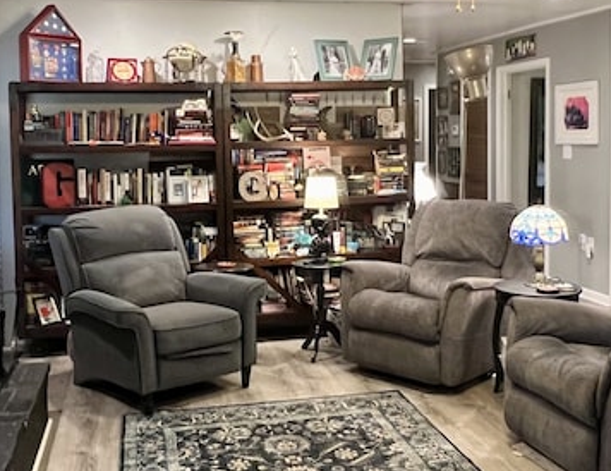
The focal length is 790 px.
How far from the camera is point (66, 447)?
3.51m

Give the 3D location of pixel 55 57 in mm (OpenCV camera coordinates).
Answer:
(-1593, -1135, 4980)

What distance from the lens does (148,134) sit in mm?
5154

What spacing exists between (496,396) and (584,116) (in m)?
3.04

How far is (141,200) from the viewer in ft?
16.9

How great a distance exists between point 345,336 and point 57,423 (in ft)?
5.19

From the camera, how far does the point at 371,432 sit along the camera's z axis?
3606 mm

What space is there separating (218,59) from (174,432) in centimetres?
276

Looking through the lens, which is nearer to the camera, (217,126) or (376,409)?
(376,409)

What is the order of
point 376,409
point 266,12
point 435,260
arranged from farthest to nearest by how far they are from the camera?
point 266,12, point 435,260, point 376,409

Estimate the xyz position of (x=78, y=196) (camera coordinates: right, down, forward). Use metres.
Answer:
(-1.47, -0.25, 5.09)

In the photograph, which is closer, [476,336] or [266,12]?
[476,336]

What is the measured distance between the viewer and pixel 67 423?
379 cm

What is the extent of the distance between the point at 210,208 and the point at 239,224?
23cm

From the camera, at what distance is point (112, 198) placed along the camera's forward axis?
16.9 feet

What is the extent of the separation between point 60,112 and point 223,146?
3.62 ft

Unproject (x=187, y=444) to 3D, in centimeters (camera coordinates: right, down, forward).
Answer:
(-51, 90, 350)

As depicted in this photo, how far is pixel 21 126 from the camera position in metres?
4.95

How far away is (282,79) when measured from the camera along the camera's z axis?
5.51 meters

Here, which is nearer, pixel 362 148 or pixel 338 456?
pixel 338 456

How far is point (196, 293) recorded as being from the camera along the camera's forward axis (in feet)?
14.6

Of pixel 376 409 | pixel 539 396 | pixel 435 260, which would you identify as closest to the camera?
pixel 539 396

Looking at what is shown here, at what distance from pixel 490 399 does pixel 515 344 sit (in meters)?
0.75
